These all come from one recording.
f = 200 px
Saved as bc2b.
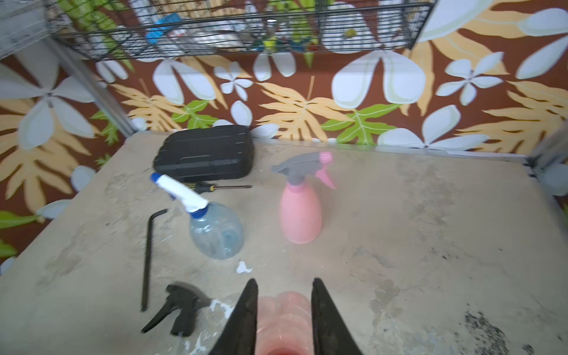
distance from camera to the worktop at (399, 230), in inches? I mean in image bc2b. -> 15.3 in
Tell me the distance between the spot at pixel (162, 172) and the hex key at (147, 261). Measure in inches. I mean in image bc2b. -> 7.7 in
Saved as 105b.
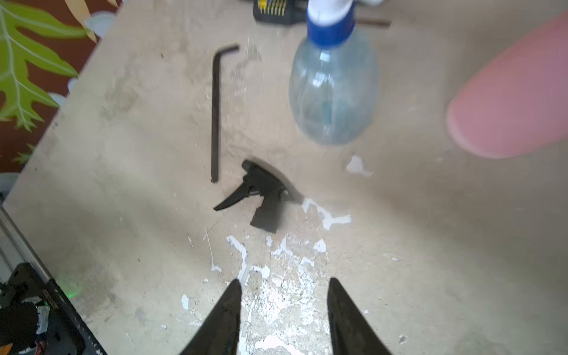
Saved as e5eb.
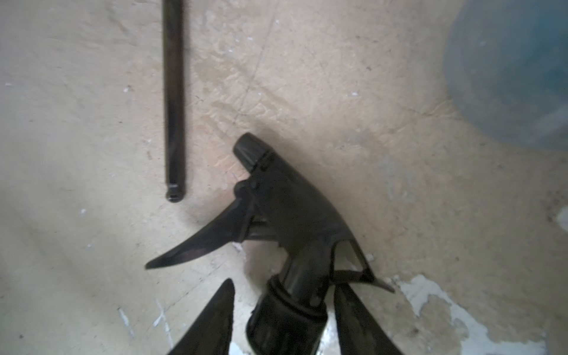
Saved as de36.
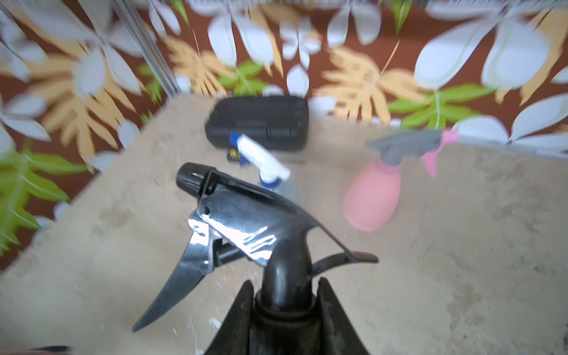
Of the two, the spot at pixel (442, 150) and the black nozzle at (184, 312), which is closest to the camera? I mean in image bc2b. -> The black nozzle at (184, 312)
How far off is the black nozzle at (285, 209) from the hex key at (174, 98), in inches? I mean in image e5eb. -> 3.2 in
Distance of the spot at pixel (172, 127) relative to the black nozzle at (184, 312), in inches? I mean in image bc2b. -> 22.8 in
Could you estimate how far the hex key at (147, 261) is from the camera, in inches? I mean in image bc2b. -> 16.6 in
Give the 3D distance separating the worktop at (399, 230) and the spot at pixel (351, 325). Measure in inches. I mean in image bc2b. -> 7.3 in
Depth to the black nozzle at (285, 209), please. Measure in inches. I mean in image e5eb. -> 3.4 in
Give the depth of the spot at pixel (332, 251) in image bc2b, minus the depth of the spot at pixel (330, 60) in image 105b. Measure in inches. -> 9.3 in
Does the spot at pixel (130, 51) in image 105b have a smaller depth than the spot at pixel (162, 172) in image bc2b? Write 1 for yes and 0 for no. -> 1
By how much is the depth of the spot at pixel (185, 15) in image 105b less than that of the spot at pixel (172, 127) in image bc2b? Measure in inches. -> 13.9 in
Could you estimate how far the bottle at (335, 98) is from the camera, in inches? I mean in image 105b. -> 6.6 in
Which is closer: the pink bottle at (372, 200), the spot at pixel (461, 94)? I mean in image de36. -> The pink bottle at (372, 200)
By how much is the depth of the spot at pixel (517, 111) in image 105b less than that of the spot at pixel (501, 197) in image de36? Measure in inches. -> 8.7 in
